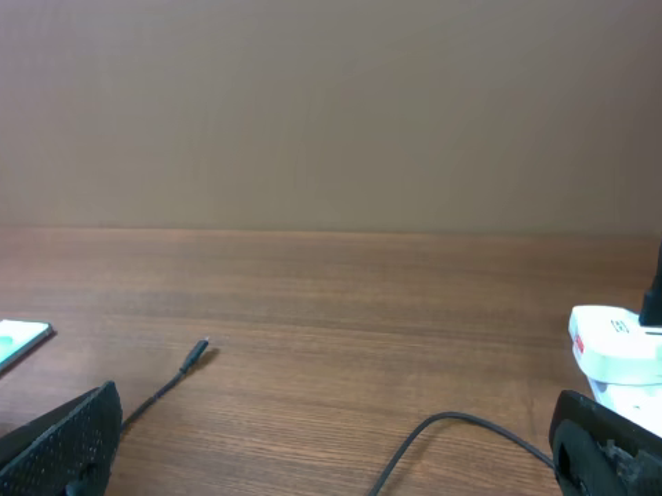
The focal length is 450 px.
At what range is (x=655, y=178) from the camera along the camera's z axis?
0.531 metres

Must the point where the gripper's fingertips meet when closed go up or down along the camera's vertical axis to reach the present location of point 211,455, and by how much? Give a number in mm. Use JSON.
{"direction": "down", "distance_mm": 110}

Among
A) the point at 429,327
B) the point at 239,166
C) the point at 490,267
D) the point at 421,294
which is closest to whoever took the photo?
the point at 429,327

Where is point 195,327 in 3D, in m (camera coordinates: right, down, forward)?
(-0.137, 0.080, 0.455)

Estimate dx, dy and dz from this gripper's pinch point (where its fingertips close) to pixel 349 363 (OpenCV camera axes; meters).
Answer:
(0.015, 0.065, 0.294)

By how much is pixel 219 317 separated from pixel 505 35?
1.452 ft

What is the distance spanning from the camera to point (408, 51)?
525 mm

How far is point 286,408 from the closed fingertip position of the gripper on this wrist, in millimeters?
268

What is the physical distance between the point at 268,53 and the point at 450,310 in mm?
382

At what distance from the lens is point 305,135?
1.957ft

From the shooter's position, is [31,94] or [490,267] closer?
[490,267]

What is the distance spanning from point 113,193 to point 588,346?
667mm

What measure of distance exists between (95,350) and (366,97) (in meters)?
0.415

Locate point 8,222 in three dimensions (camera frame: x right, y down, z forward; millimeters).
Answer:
(-554, -44, 770)

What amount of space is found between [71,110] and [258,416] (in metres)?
0.556

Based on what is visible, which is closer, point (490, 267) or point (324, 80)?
point (490, 267)

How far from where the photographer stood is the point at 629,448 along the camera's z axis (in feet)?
0.229

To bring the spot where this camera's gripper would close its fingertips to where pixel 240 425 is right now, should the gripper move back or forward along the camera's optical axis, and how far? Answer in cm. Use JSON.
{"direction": "forward", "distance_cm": 24.0}

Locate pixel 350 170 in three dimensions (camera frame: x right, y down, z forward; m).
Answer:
(0.027, -0.105, 0.605)

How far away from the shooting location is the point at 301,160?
614 millimetres

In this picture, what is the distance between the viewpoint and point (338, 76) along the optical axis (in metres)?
0.554

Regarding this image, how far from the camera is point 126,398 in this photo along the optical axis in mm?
368

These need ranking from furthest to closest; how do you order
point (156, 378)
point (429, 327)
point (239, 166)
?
point (239, 166)
point (429, 327)
point (156, 378)

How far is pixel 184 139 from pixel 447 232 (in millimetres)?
392

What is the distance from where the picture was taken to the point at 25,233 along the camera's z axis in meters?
0.737

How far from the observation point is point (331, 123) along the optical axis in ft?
1.908

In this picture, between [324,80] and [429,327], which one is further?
[324,80]
